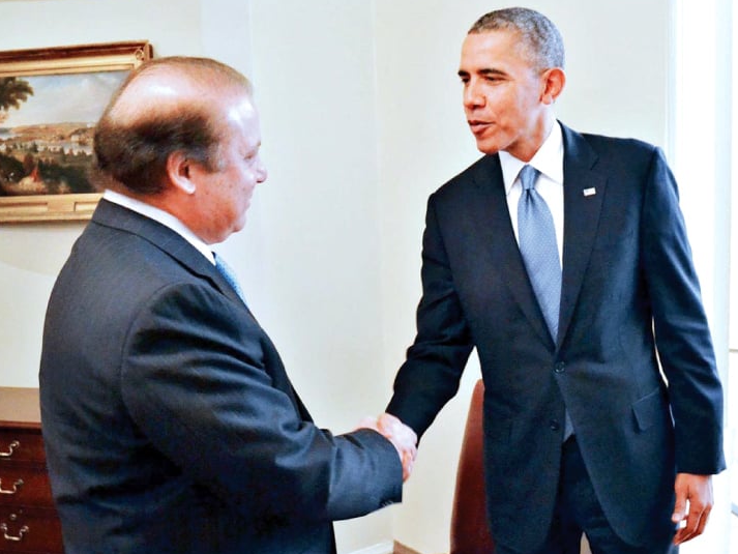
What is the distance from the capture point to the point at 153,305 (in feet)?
4.84

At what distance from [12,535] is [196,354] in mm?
2822

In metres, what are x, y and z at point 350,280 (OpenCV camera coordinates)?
(-0.08, 0.01, 4.00)

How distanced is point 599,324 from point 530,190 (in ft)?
1.17

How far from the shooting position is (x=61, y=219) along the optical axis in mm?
4592

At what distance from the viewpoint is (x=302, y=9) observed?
376cm

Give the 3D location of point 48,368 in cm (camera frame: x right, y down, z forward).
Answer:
(-58, 16, 163)

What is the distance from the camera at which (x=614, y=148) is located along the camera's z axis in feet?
7.01

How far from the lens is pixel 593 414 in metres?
2.06

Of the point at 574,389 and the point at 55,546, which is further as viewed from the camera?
the point at 55,546

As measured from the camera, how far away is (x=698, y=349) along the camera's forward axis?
6.72ft

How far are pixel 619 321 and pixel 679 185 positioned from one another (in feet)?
2.68

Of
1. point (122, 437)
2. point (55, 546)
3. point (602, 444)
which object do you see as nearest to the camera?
point (122, 437)

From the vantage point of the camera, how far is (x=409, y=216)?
3.91 metres

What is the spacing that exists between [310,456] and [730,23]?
6.01 ft

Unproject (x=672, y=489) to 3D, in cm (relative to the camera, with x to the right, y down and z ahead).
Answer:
(71, 50, 216)

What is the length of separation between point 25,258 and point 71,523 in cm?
336

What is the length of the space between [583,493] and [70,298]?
48.2 inches

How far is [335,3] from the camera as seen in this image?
3839mm

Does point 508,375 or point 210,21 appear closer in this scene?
point 508,375

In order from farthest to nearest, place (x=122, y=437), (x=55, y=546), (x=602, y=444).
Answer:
(x=55, y=546), (x=602, y=444), (x=122, y=437)

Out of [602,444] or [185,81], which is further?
[602,444]

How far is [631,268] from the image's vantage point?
2.06 meters
